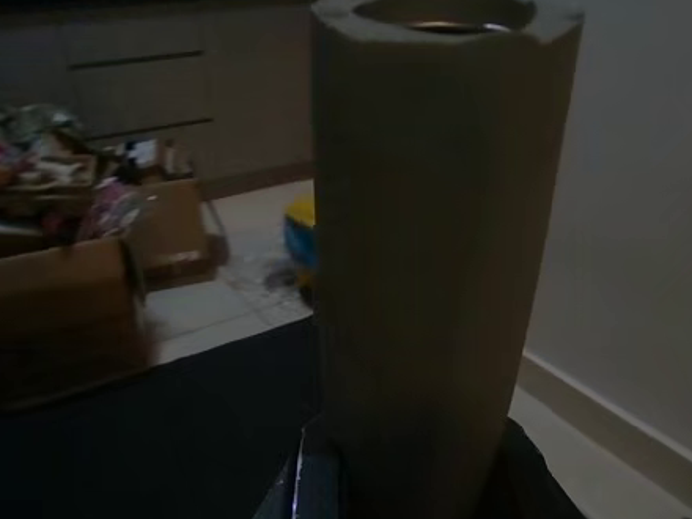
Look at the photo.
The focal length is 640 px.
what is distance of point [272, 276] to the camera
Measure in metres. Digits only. 1.731
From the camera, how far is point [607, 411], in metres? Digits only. 1.028
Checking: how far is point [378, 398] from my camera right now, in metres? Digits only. 0.071
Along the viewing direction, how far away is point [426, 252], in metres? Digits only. 0.064
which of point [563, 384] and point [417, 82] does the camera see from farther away point [563, 384]
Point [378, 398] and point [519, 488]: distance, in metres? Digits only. 0.024
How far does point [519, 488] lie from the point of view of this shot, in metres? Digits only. 0.078
